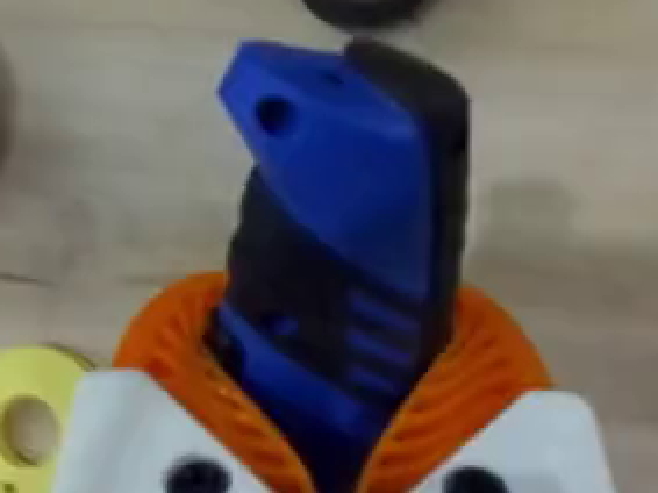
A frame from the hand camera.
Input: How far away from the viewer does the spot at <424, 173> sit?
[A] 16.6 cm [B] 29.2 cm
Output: A
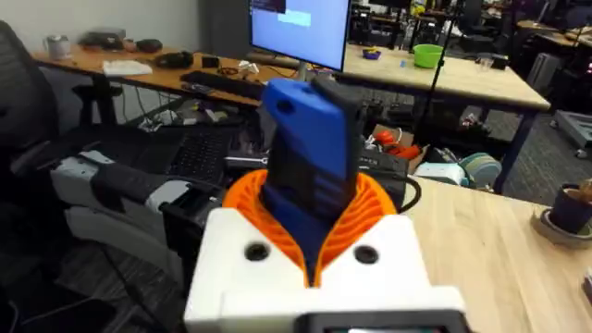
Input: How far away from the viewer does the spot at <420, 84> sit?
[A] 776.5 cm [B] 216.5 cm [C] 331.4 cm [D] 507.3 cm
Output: B
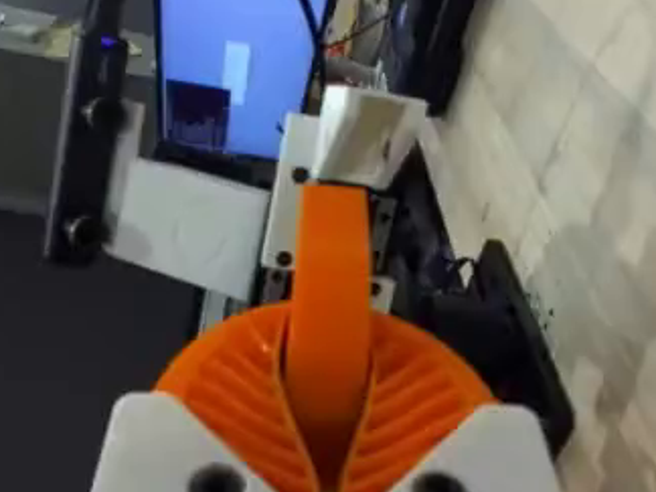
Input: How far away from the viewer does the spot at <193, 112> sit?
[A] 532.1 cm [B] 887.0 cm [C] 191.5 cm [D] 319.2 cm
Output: C
